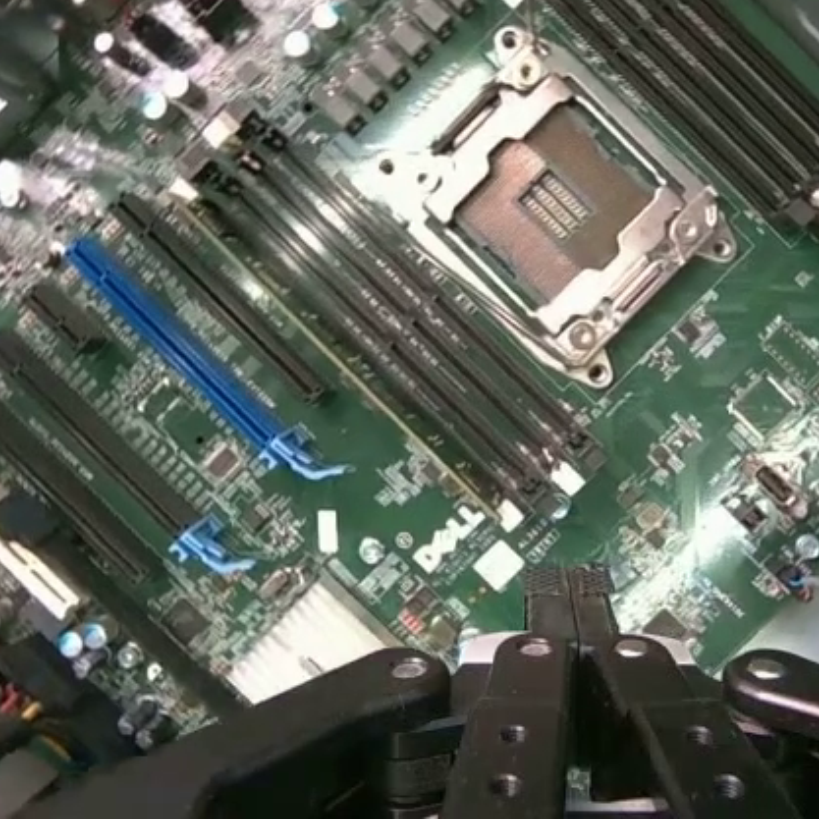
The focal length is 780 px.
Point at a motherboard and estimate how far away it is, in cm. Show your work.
Position in the image: (395, 279)
Edges: (90, 679), (752, 3)
Span in pixels = √((752 − 90)² + (679 − 3)²) = 946 px
True span ≈ 30.8 cm
Depth = focal length × true span / span in pixels = 780 × 30.8 / 946 = 25.4 cm
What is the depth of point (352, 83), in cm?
24.2
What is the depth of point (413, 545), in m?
0.252
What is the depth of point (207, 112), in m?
0.249
